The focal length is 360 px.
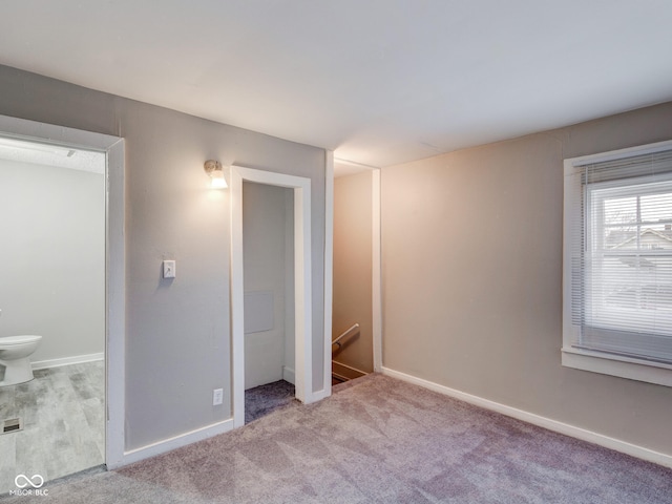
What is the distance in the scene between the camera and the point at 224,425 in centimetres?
270

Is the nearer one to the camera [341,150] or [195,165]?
[195,165]

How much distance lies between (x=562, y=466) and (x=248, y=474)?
1977 millimetres

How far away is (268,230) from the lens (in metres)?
3.90

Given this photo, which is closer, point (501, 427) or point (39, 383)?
point (501, 427)

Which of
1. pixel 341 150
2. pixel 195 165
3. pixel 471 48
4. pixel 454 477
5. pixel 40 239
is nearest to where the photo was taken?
pixel 471 48

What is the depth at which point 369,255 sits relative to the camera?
4281 millimetres

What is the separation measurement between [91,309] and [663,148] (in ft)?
19.2

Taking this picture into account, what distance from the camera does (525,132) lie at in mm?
2887

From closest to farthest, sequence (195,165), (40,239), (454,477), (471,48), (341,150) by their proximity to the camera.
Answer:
(471,48)
(454,477)
(195,165)
(341,150)
(40,239)

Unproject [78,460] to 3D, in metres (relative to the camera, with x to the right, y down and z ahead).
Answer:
(-1.67, 1.35, 2.33)

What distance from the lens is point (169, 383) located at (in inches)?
96.4

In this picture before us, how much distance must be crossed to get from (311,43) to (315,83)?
41cm

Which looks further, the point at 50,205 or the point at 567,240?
the point at 50,205

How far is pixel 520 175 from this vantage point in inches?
117

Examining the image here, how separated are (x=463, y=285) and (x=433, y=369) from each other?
0.92m

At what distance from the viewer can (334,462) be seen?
232cm

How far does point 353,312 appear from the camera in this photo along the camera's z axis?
14.7 feet

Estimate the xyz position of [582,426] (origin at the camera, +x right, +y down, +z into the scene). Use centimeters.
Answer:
(180, 128, 262)

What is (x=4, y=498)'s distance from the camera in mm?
1948

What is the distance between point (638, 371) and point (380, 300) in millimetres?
2291

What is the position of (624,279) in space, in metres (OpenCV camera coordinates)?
(1.97, 0.19, 2.46)

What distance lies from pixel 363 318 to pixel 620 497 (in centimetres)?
272
